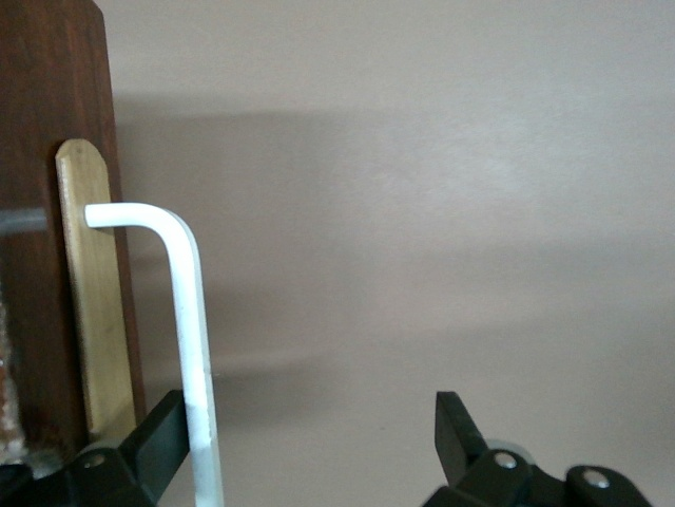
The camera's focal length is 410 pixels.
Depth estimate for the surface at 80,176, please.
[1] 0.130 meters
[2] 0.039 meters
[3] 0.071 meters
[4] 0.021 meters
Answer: 1
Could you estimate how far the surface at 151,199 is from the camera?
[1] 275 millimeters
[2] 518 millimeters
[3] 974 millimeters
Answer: 1
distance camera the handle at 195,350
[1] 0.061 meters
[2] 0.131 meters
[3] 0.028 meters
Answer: 2
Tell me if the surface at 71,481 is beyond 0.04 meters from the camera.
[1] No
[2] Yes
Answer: 2
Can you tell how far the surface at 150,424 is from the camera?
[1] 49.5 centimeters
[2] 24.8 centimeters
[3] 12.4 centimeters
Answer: 3
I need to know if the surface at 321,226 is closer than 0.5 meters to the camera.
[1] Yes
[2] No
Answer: 1
